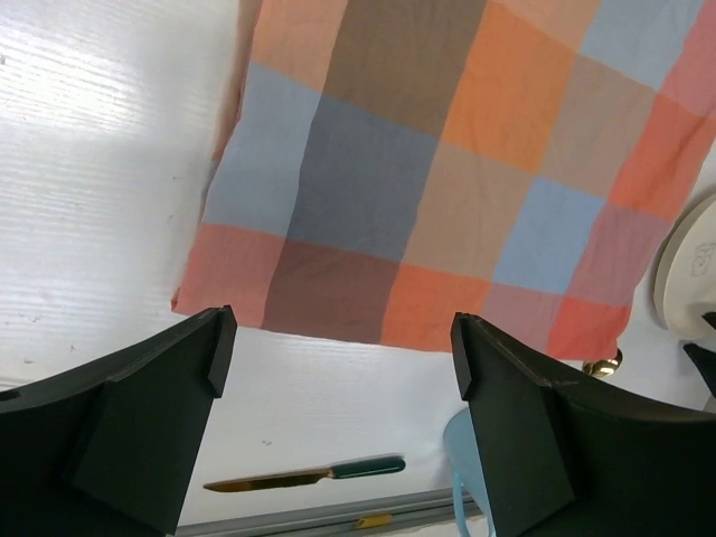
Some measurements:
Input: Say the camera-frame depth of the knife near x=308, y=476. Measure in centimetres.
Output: 41.1 centimetres
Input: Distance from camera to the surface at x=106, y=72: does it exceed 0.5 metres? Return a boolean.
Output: False
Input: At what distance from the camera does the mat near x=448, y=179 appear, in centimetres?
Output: 35.2 centimetres
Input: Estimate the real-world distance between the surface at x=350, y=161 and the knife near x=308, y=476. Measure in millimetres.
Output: 290 millimetres
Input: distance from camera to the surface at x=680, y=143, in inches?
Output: 17.2 inches
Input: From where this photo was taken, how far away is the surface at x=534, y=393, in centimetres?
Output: 8.6 centimetres
